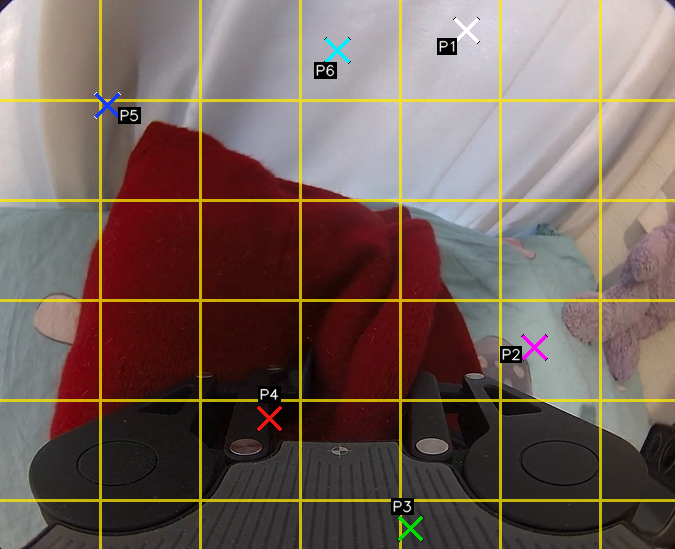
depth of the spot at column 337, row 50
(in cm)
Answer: 22.9
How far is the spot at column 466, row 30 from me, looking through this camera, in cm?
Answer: 22.8
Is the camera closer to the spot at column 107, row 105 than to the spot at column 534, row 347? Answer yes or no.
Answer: yes
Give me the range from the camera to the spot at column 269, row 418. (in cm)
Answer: 7.2
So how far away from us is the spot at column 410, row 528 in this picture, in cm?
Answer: 3.9
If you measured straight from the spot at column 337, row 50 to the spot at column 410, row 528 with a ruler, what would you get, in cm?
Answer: 31.0
